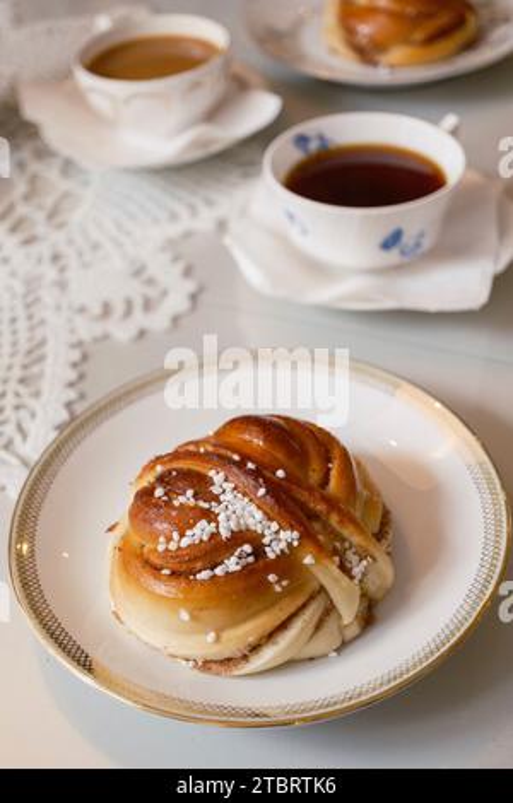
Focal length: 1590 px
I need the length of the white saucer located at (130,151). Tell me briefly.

Best guess, 13.2cm.

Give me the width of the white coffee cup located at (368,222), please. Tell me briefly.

Best guess: 8.4cm.

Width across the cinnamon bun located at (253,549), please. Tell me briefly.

I'd estimate 10.4cm.

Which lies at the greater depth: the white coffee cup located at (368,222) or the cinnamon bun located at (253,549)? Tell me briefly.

the white coffee cup

